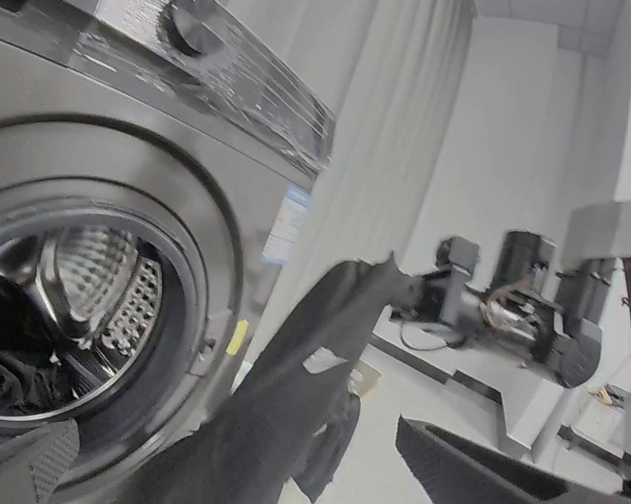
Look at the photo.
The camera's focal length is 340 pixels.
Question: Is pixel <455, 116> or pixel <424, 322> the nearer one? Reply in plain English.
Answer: Weighing pixel <455, 116> against pixel <424, 322> for camera distance, the nearer is pixel <424, 322>.

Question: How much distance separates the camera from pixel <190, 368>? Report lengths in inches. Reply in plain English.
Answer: The estimated depth of pixel <190, 368> from the camera is 16.9 inches.

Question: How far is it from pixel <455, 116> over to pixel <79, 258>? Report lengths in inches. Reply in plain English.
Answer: Pixel <455, 116> and pixel <79, 258> are 112.7 inches apart.

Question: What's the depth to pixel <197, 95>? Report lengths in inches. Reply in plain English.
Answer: The z-distance from the camera to pixel <197, 95> is 10.8 inches.

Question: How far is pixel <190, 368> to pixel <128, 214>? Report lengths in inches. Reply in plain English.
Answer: From pixel <190, 368> to pixel <128, 214> it is 10.0 inches.

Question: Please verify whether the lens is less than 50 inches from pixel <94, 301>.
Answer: Yep

